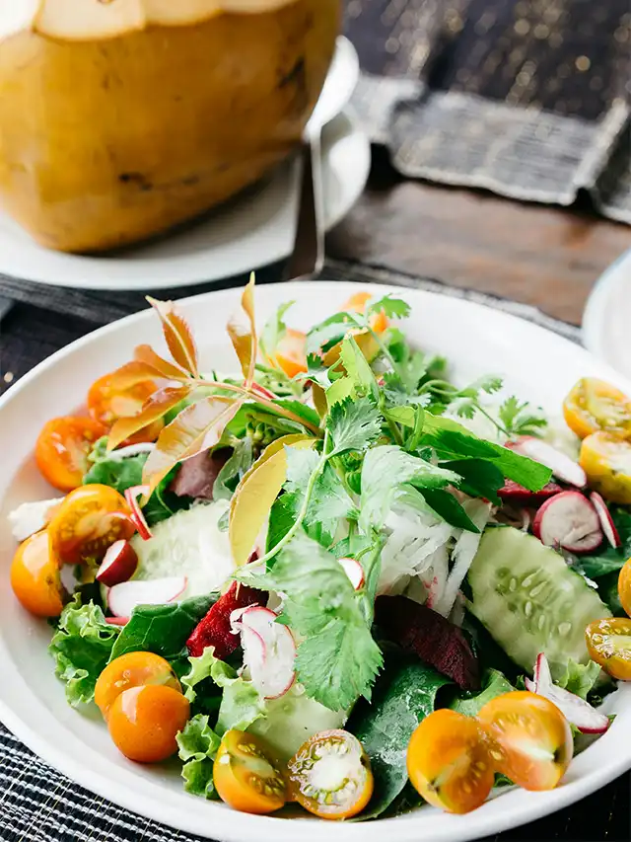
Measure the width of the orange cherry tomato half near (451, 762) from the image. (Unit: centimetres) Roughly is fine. Best guess: 2 centimeters.
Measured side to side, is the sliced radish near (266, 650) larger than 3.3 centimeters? no
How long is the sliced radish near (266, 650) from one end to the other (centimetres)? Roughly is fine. I'd put the sliced radish near (266, 650) at 3 centimeters.
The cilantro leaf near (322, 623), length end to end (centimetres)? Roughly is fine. About 5 centimeters, I think.
